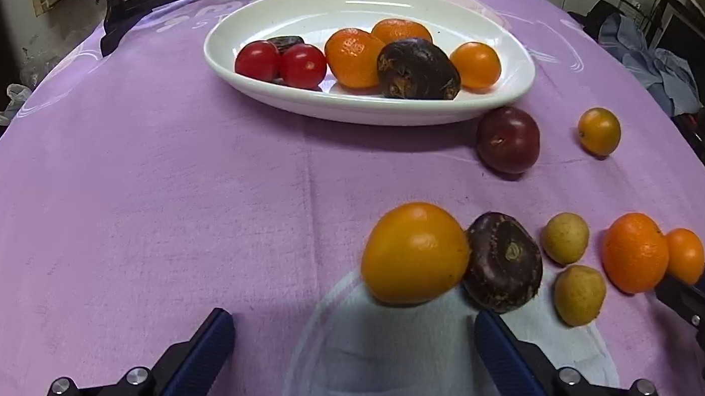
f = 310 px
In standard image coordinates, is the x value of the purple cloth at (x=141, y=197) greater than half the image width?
No
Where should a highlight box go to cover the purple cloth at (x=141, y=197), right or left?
Left
